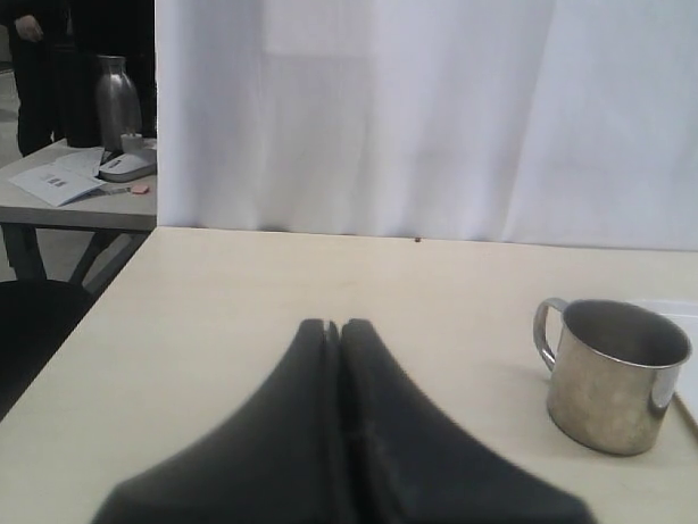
Say whether the metal jug near 116,102 is located less than 60 inches from the camera that shot this. Write 1 for yes and 0 for no.
Answer:
1
Estimate depth: the upright steel mug near 613,375.
Answer:
15.0 inches
Estimate the true distance between the metal jug near 116,102 and the upright steel mug near 613,375.
Answer:
34.0 inches
Depth check: is the surface at 408,285 in front of the surface at 33,483 from the camera's point of view? Write 1 for yes and 0 for no.
Answer:
0
Of the two, the surface at 135,226 and the surface at 433,111, which one is farther back?
Answer:
The surface at 135,226
Camera-to-surface at 127,445 range?
Answer:
15.3 inches
Camera-to-surface at 38,255 range?
Answer:
33.5 inches
Compute the depth of the surface at 48,400 in camera coordinates.
Answer:
16.7 inches
